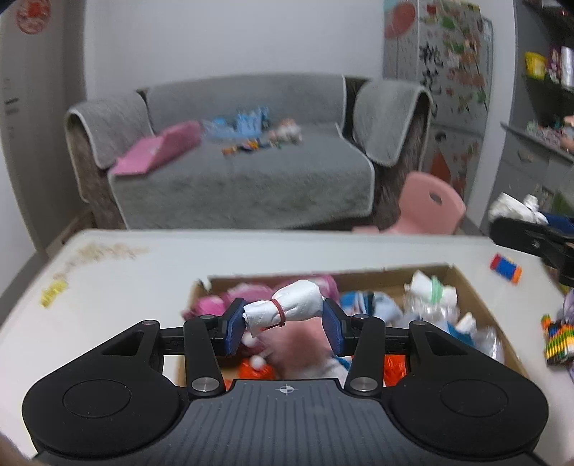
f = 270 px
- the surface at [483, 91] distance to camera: 37.8 inches
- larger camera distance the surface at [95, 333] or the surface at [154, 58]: the surface at [154, 58]
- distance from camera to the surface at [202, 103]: 53.2 inches
